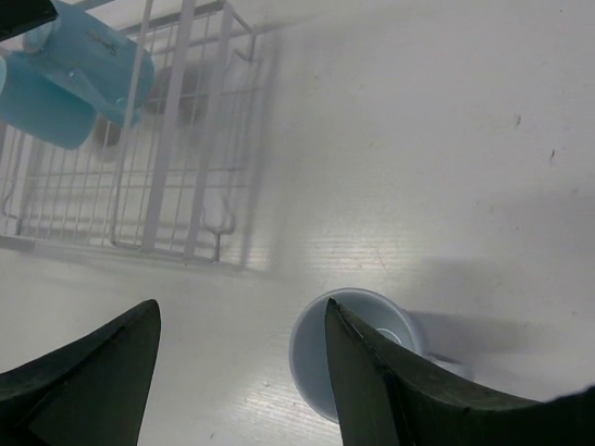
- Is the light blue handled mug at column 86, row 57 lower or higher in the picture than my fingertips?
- higher
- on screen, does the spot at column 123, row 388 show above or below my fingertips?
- below
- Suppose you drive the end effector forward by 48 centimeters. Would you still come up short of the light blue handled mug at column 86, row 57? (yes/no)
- no
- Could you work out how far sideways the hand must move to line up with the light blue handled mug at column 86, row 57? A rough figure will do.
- 16 centimeters left
